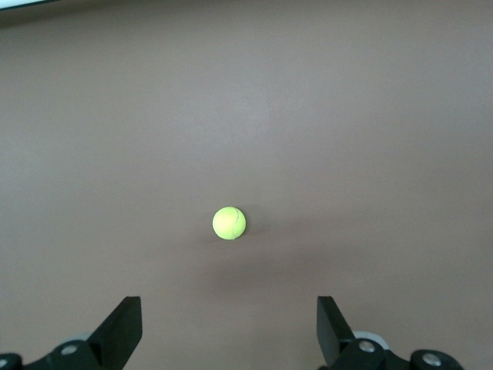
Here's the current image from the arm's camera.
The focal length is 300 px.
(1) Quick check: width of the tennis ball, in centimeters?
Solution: About 6.4 cm
